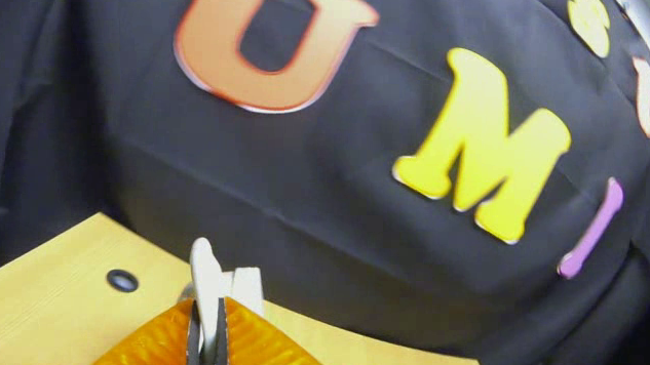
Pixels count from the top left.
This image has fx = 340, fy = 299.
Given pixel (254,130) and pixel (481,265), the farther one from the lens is pixel (481,265).
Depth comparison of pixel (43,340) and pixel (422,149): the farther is pixel (422,149).
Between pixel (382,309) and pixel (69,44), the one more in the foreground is pixel (69,44).
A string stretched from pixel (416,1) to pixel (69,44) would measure 63.1 cm.
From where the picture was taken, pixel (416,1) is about 47.9 cm away.
